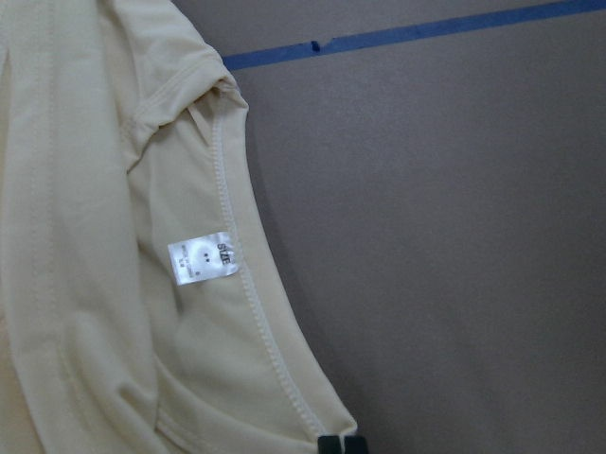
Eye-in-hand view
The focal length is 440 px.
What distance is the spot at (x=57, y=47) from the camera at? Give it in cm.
22
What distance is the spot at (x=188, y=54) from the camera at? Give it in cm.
22
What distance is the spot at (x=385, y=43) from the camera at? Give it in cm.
24
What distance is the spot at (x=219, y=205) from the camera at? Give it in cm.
20
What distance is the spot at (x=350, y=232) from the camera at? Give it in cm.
20
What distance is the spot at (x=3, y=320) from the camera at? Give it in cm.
18
